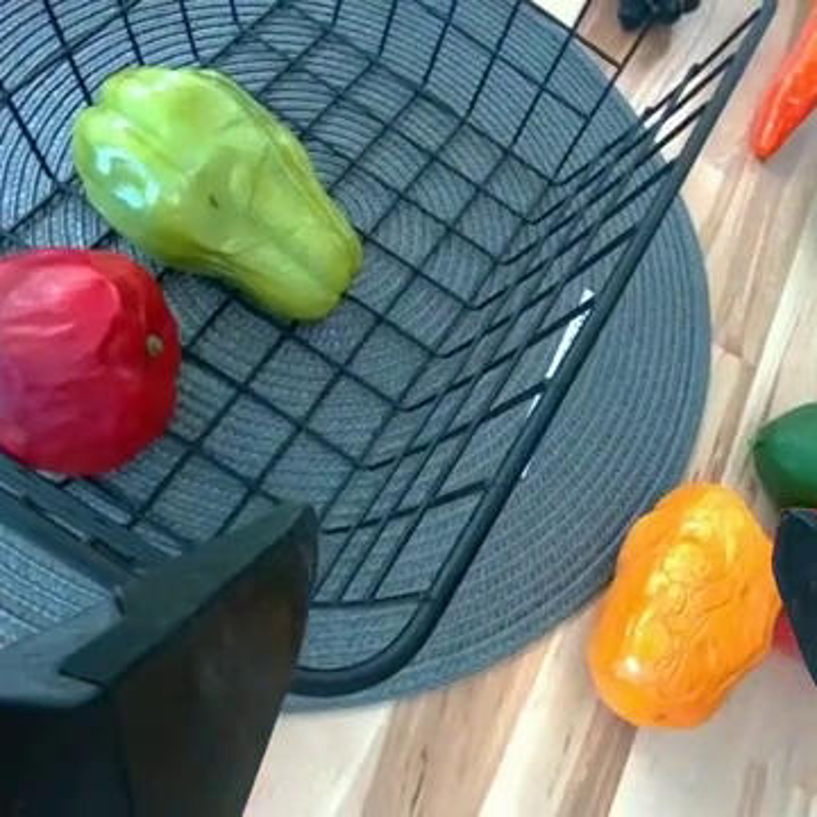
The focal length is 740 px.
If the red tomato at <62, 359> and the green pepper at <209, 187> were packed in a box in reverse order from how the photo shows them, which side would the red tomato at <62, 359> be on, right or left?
right
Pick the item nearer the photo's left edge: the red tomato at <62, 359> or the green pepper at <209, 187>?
the red tomato
